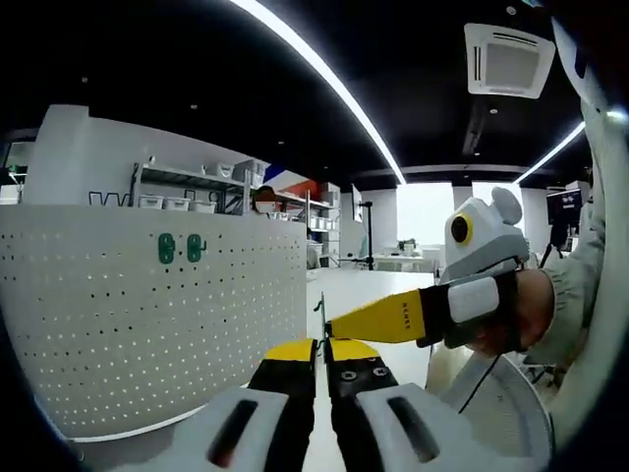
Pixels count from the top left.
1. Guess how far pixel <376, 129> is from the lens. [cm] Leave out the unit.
261.1
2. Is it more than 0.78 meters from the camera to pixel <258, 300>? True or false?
False.
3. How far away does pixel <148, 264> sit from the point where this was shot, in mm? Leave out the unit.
221
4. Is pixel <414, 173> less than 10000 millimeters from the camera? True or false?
True.
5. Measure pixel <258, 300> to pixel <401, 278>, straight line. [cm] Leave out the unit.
143.9
